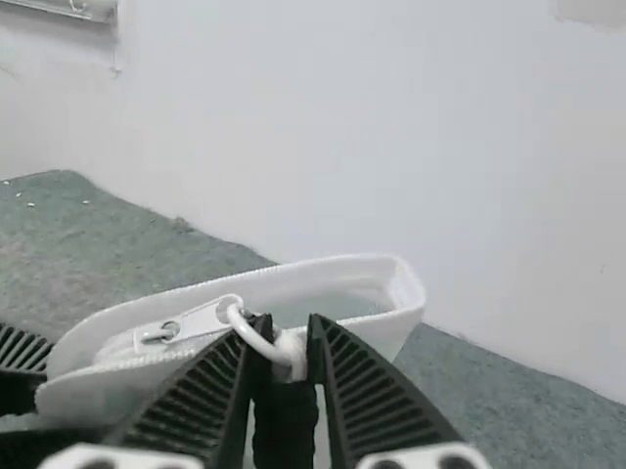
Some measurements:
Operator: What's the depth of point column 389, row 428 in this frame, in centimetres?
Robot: ~8.4 centimetres
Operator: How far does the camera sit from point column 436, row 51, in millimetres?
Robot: ~407 millimetres
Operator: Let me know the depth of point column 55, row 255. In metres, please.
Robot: ~0.486 metres
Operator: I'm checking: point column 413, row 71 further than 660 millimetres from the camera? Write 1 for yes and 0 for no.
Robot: 0
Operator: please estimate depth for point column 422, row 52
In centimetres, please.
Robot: ~41.2 centimetres
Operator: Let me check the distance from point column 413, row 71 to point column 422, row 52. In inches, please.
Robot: ~0.7 inches
